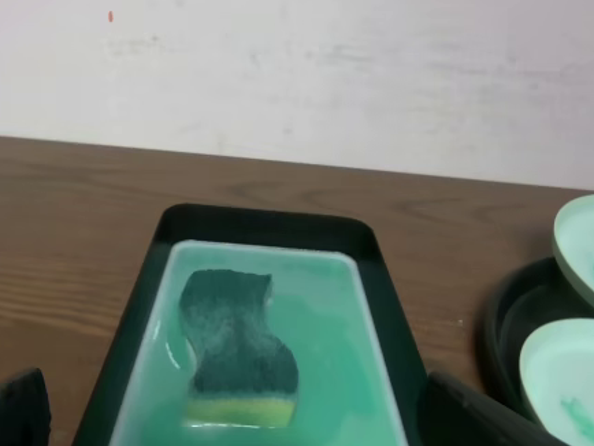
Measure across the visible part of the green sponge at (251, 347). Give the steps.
Real size ≈ 6.4 cm
Edges: (193, 351), (283, 345)
Size in the image = √((283 − 193)² + (351 − 345)²) = 90 px
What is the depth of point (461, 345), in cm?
33.6
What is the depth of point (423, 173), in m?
0.601
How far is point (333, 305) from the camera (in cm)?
36.1
